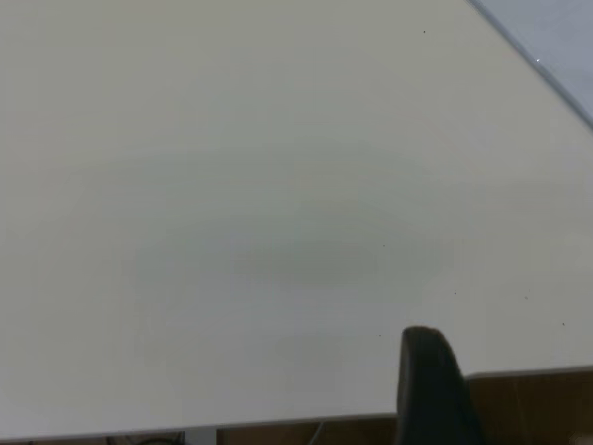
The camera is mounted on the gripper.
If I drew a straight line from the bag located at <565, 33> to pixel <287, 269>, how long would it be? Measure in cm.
Between the bag located at <565, 33> and pixel <287, 269>, the distance is 35.6 cm.

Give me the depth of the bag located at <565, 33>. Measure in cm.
The distance from the camera to the bag located at <565, 33> comes out to 59.1 cm.

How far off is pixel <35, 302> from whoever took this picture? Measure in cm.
The estimated depth of pixel <35, 302> from the camera is 48.6 cm.

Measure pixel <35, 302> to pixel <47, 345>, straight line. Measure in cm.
As the crow flies, pixel <35, 302> to pixel <47, 345> is 3.8 cm.

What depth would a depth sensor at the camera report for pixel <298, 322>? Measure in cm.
The distance from the camera to pixel <298, 322> is 47.5 cm.

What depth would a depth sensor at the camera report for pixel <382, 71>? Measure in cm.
Relative to the camera, pixel <382, 71> sits at a depth of 57.7 cm.

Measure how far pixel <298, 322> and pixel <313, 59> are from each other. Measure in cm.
The segment joining pixel <298, 322> and pixel <313, 59> has a length of 25.8 cm.

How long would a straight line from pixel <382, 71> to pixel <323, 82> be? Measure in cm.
A straight line from pixel <382, 71> to pixel <323, 82> would be 5.7 cm long.

